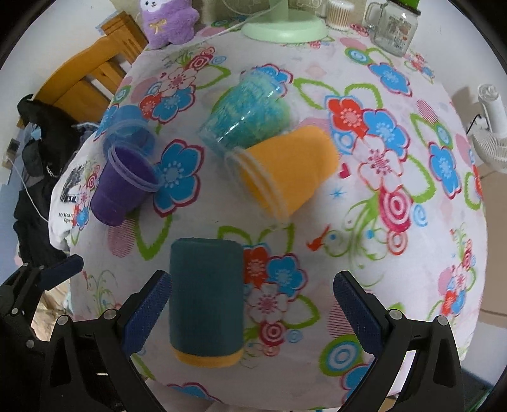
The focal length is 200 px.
Operator: Would the centre of the photo get closer to the purple cup near <124, 187> if the purple cup near <124, 187> were nudged slightly leftward?
A: yes B: no
Robot: B
Operator: Would a person facing the camera need to reach to their left to get the purple cup near <124, 187>?
A: yes B: no
Robot: B
